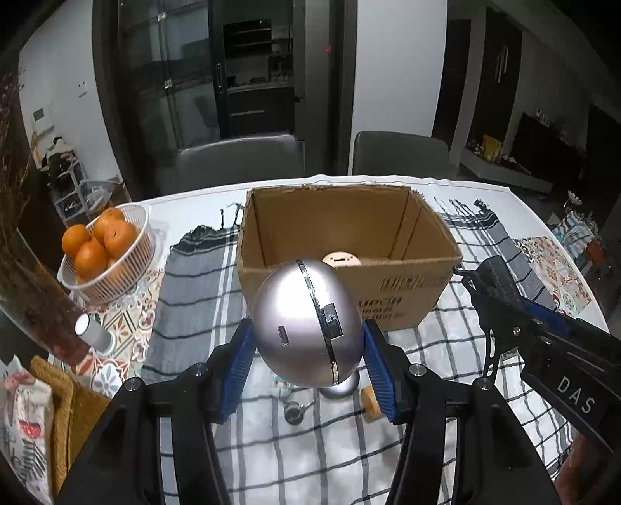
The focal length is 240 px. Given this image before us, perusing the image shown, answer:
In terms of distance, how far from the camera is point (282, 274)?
4.20 inches

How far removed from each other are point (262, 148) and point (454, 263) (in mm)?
556

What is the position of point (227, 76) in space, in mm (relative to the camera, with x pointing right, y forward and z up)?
(-1116, 2429, 2610)

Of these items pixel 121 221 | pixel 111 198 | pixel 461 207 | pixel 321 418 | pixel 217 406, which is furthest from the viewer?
pixel 111 198

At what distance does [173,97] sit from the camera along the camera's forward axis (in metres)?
1.010

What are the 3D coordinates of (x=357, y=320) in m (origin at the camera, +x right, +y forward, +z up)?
(0.022, 0.103, -0.025)

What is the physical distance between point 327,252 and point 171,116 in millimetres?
1444

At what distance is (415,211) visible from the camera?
1.003 feet

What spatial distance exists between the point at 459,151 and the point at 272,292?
313.5cm

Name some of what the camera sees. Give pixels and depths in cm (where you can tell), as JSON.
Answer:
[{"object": "open cardboard box", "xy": [403, 287], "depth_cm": 22.9}, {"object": "grey dome", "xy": [341, 387]}, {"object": "small white cylinder", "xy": [94, 334]}, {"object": "wooden disc", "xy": [370, 401]}]

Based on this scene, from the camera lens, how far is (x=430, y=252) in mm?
280

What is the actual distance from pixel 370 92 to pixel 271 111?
208.8 centimetres

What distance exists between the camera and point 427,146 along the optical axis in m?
0.652

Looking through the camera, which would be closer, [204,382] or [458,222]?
[204,382]

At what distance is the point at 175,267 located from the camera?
39.1cm

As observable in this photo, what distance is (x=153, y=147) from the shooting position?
122.3 centimetres

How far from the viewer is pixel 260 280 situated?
205mm
